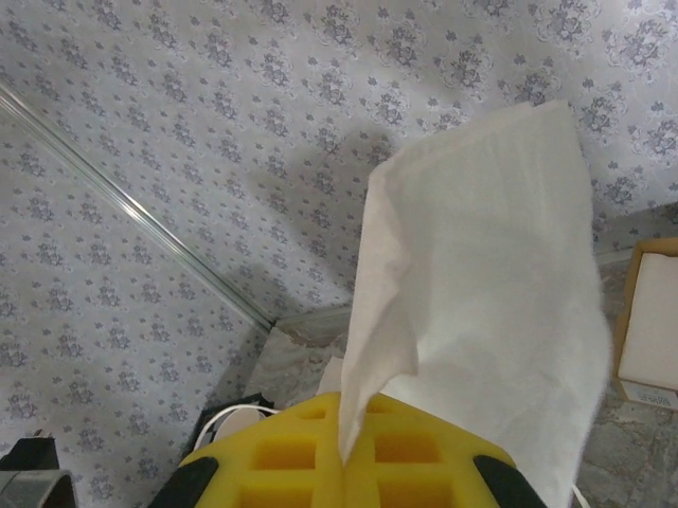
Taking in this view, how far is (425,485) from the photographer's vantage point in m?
0.058

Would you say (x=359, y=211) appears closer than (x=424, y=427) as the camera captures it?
No

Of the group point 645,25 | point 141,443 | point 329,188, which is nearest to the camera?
point 645,25

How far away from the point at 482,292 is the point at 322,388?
27.4 centimetres

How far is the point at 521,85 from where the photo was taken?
515 millimetres

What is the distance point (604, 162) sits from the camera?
0.558 m

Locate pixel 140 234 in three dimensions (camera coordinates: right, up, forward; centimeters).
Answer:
(-43.9, 4.4, 90.3)

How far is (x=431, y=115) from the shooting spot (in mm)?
578

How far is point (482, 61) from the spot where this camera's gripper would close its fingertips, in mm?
527

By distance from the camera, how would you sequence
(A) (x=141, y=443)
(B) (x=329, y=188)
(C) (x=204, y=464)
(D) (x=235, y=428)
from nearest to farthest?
(C) (x=204, y=464)
(D) (x=235, y=428)
(B) (x=329, y=188)
(A) (x=141, y=443)

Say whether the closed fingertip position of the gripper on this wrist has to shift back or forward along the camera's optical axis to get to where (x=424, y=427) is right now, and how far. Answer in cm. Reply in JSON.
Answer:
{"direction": "back", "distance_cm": 2.1}

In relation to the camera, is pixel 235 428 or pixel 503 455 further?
pixel 235 428

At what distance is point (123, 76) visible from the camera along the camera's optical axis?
66.9 cm

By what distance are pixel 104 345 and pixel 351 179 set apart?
57.2cm

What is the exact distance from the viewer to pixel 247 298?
1065 mm

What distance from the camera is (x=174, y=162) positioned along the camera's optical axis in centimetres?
78.2

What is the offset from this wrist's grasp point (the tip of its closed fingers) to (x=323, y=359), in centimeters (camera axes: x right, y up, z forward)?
(-3.6, -18.4, 77.4)

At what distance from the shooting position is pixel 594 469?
46.5 cm

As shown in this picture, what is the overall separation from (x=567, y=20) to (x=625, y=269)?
36.1 centimetres

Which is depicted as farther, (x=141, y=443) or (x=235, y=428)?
(x=141, y=443)

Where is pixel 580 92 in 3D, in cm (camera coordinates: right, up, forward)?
(29.4, 19.9, 50.3)

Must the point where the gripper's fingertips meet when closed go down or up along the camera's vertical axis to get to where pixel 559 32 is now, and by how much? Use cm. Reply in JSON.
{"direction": "up", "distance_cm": 28.7}

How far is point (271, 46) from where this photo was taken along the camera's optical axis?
567 mm

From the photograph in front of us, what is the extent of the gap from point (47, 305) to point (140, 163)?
310 millimetres

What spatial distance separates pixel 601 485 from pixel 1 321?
889 mm

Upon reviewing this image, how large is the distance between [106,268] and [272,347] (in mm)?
409

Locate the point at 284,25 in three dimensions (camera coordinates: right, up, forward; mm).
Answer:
(-74, 302, 543)
